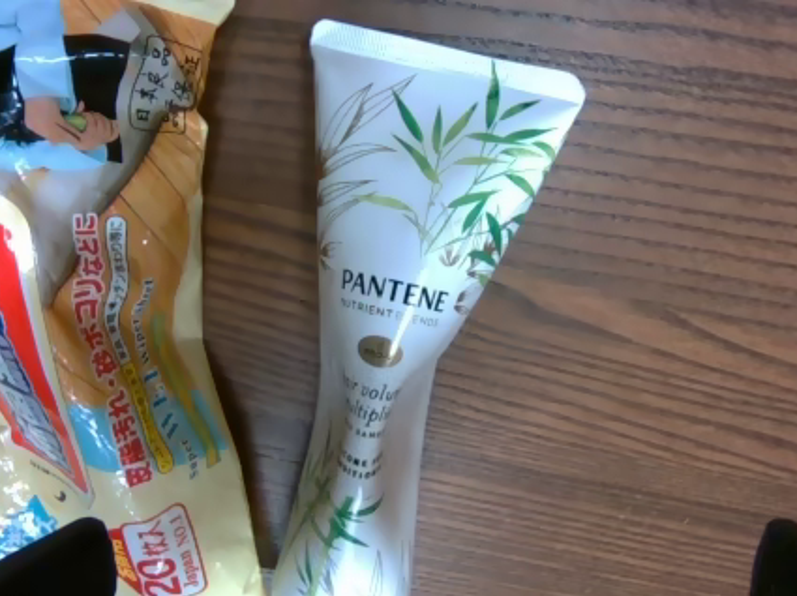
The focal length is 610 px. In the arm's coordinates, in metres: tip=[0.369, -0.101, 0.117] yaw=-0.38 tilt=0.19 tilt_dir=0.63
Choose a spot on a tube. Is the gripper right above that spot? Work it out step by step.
Tube: at (443, 120)
Where the gripper would land: (391, 385)
Offset right in the image ≈ 0.016 m
Offset up in the image ≈ 0.069 m
Image right, in the arm's axes = (cos(yaw), sin(yaw)) = (cos(-0.38), sin(-0.38)) = (0.929, -0.371)
Image up, in the arm's axes = (-sin(yaw), cos(yaw)) = (0.371, 0.929)
Move = offset right × image right + offset up × image up = 0.016 × (0.929, -0.371) + 0.069 × (0.371, 0.929) = (0.040, 0.058) m
Target = tip + move = (0.369, -0.101) + (0.040, 0.058) = (0.409, -0.043) m
Distance to move = √(0.040² + 0.058²) = 0.070 m
Lined up (within 0.02 m)? 0.070 ≥ 0.02, so no
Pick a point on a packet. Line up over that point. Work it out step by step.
Packet: at (14, 130)
Where the gripper would land: (391, 385)
Offset right in the image ≈ -0.087 m
Offset up in the image ≈ 0.064 m
Image right, in the arm's axes = (cos(yaw), sin(yaw)) = (cos(-0.38), sin(-0.38)) = (0.929, -0.371)
Image up, in the arm's axes = (-sin(yaw), cos(yaw)) = (0.371, 0.929)
Move = offset right × image right + offset up × image up = -0.087 × (0.929, -0.371) + 0.064 × (0.371, 0.929) = (-0.057, 0.092) m
Target = tip + move = (0.369, -0.101) + (-0.057, 0.092) = (0.312, -0.009) m
Distance to move = √((-0.057)² + 0.092²) = 0.108 m
Lined up before moving (within 0.02 m)? 0.108 ≥ 0.02, so no
